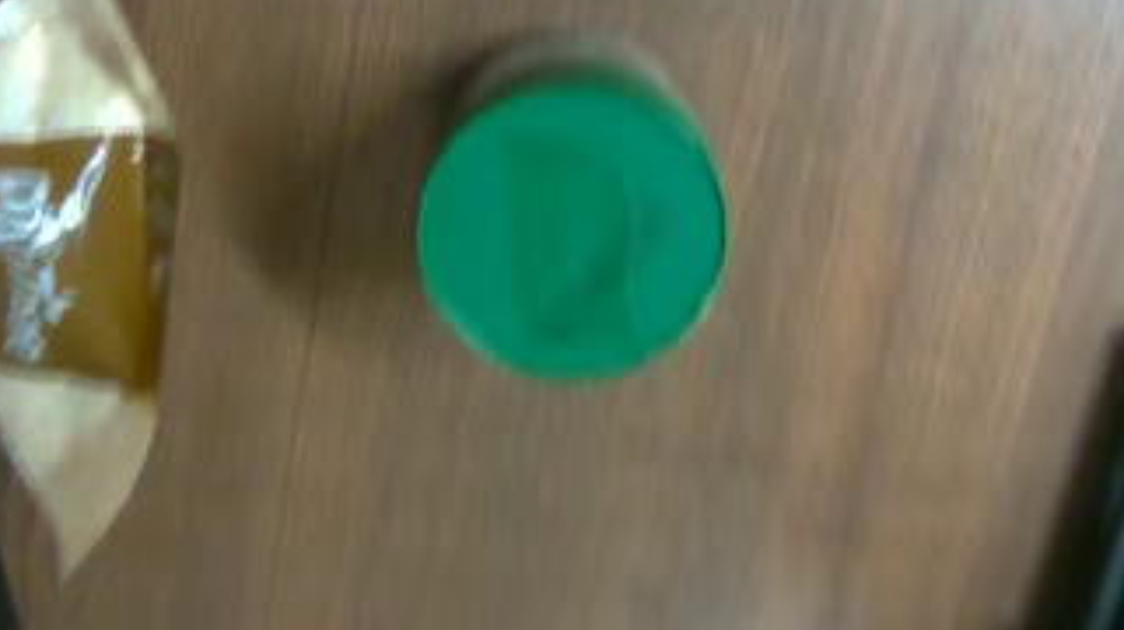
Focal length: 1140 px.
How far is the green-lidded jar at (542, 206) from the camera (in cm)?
23.9
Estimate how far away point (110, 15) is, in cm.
28.0
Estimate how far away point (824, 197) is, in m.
0.328
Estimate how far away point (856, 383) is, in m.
0.344
